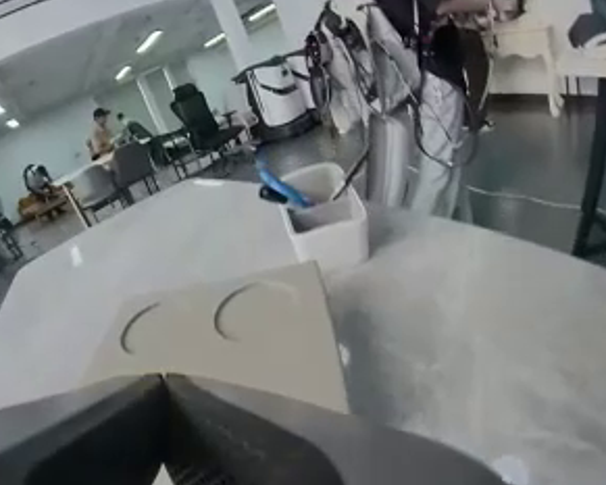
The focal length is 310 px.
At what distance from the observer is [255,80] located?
11.910 feet

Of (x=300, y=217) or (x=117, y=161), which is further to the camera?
(x=117, y=161)

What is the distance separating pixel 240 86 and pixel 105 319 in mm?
3970

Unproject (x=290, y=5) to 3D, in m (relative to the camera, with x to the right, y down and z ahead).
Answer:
(0.065, -3.327, 3.921)

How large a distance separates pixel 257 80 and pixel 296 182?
375.9cm

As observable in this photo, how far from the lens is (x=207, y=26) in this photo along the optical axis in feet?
16.37

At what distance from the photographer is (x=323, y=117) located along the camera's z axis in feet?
13.93

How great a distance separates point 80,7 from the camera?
7.907 ft

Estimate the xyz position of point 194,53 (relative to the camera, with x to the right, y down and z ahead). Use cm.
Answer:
(-184.0, -368.4, 520.9)

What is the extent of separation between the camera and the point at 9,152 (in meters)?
3.74

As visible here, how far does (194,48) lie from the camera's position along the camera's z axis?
16.942ft

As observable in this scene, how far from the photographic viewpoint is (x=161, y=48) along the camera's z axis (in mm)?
4658

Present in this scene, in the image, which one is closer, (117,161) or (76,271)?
(76,271)

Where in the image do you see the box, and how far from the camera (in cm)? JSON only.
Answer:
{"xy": [232, 325], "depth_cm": 28.3}

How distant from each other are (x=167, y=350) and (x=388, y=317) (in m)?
0.21

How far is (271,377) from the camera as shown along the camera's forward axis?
8.99 inches

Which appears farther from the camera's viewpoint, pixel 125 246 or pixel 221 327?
pixel 125 246

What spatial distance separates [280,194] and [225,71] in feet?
21.27
